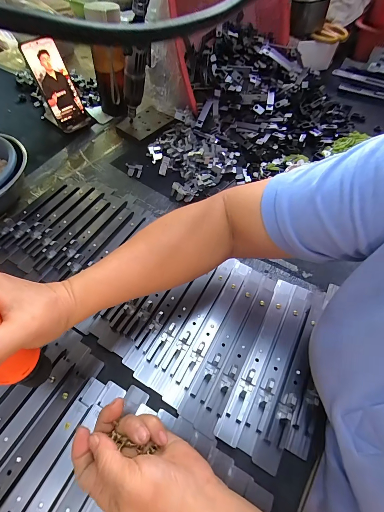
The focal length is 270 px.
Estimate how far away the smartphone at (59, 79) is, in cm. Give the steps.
Edges: (32, 39), (77, 130)
Real span across the line of sight: about 22.0 cm
Span in the image = sqrt((77 - 32)^2 + (130 - 39)^2) = 102 px
Depth = focal length * real span / span in the image = 270 * 22.0 / 102 = 58.2 cm
